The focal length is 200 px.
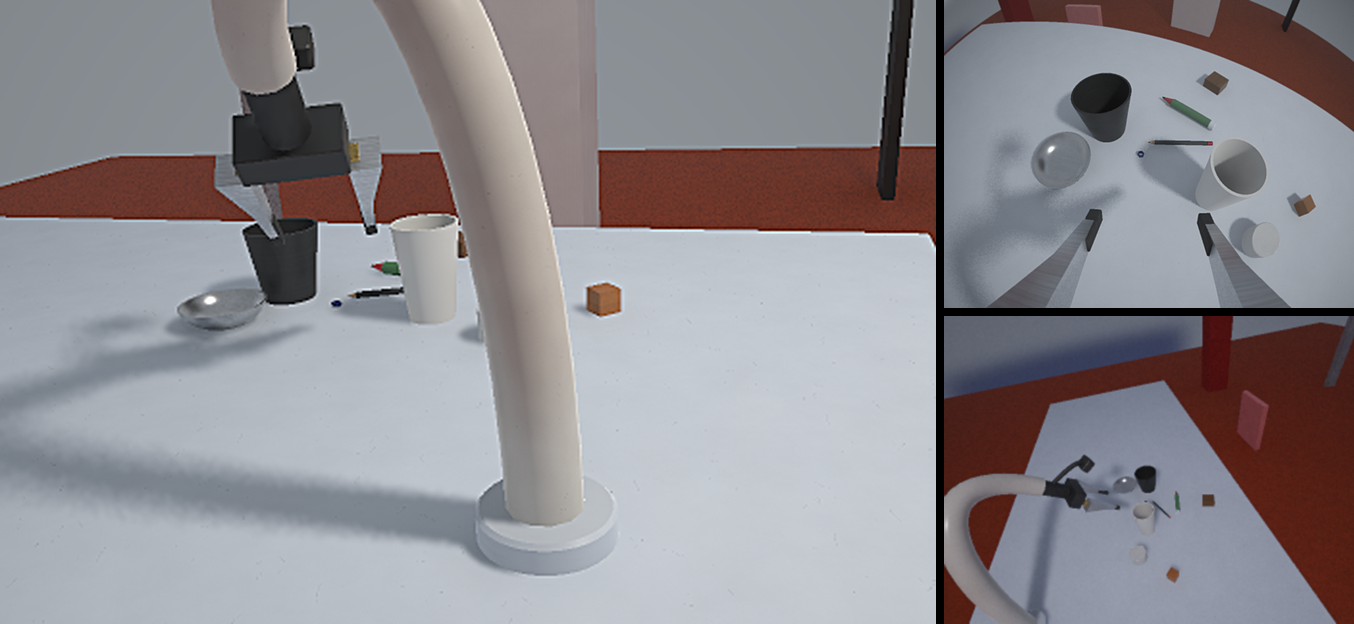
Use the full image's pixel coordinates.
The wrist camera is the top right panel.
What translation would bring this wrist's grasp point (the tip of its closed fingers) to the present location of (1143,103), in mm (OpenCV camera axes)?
(-11, -150, 212)

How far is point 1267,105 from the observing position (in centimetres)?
39.0

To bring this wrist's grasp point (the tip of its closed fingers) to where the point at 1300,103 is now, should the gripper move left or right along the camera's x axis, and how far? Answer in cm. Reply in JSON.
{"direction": "right", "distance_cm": 40.5}

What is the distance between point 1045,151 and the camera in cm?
29.6

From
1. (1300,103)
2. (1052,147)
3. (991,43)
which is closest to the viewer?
(1052,147)

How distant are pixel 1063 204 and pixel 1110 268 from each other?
115mm

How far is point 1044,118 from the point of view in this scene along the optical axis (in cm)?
34.5

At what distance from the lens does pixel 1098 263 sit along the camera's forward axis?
0.765ft

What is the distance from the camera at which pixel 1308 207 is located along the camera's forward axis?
9.86 inches

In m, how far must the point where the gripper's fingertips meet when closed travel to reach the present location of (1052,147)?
0.226

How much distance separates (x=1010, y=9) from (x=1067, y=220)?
2.521 metres

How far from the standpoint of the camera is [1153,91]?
1.267 ft

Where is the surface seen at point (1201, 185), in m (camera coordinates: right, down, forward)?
(0.066, 0.039, 0.243)

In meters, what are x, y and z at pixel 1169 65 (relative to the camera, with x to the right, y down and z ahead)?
(0.048, -0.206, 0.432)

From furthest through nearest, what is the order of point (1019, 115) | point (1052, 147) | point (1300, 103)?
1. point (1300, 103)
2. point (1019, 115)
3. point (1052, 147)

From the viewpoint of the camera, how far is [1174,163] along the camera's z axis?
311mm

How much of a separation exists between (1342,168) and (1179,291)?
1.532ft

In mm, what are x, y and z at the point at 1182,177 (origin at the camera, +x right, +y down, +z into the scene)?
(51, 36, 300)

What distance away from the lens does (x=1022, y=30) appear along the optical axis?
1.822 feet

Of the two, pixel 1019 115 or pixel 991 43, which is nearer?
pixel 1019 115

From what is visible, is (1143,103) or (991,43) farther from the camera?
(991,43)

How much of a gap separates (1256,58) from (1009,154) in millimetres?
2072

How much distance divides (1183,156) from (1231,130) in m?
0.113

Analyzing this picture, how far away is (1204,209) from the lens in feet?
0.906

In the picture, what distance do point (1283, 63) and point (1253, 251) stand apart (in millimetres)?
2206

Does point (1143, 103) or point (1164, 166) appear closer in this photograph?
point (1164, 166)
